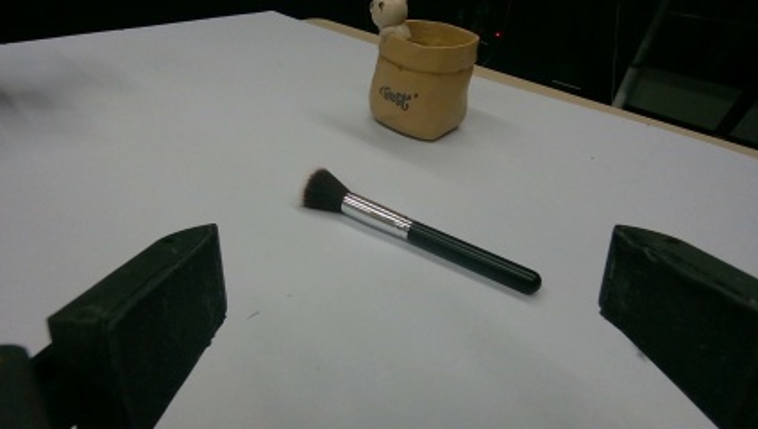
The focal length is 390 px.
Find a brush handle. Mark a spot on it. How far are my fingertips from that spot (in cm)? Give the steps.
Where the fingertips would meet: at (408, 243), depth ≈ 11.2 cm
Brush handle: at (501, 270), depth ≈ 20.0 cm
Forward = object depth - fingertip depth = 20.0 - 11.2 = 8.8 cm
Right of the fingertips ≈ 5.5 cm
Down from the fingertips ≈ 2.0 cm
Straight-line distance = sqrt(forward^2 + right^2 + down^2) = sqrt(8.8^2 + 5.5^2 + 2.0^2) = 10.6 cm
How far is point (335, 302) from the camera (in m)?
0.191
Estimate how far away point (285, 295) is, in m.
0.193
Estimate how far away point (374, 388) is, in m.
0.159
